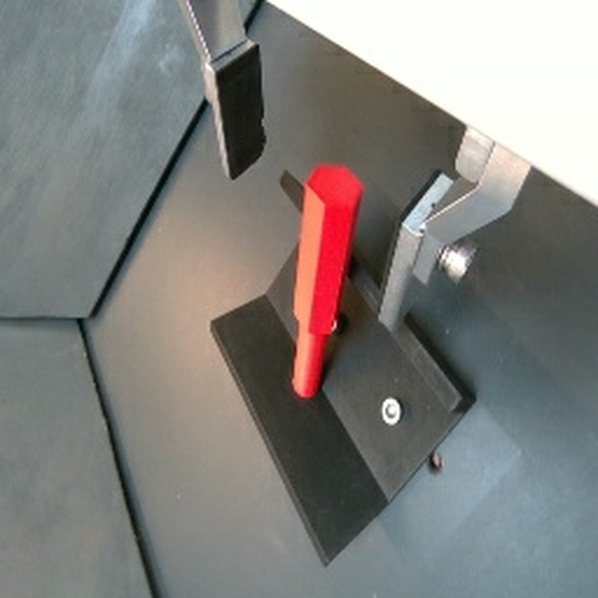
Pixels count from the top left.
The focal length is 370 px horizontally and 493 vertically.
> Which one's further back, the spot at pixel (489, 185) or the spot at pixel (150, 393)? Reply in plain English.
The spot at pixel (150, 393) is more distant.
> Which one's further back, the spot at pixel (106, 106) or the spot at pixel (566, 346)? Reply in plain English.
The spot at pixel (106, 106) is further.
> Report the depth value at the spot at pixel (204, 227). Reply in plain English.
Its depth is about 296 millimeters.
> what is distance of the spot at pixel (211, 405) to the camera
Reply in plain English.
Its depth is about 265 millimeters.
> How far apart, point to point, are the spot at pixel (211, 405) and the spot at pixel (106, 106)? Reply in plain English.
They're about 211 millimeters apart.
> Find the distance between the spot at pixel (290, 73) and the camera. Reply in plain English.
I'd say 268 millimeters.
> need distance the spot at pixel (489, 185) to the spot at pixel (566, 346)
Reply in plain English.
About 112 millimeters, straight-line.
